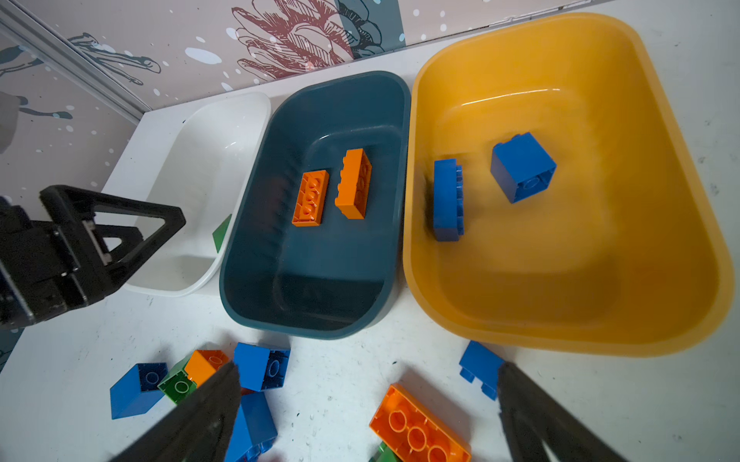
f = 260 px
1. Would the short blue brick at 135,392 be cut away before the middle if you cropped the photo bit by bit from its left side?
yes
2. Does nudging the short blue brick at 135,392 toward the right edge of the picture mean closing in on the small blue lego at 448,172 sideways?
yes
